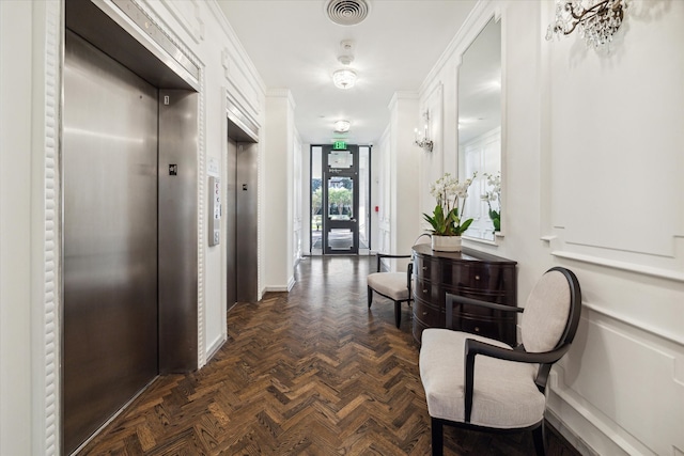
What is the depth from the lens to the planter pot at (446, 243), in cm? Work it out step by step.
Edges: (431, 242), (461, 244)
Real size across the line of sight ~ 28.4 cm
Size in the image = sqrt((461 - 431)**2 + (244 - 242)**2) = 30 px
Focal length ~ 300 px
Distance = focal length * real size / size in the image = 300 * 28.4 / 30 = 284.0 cm
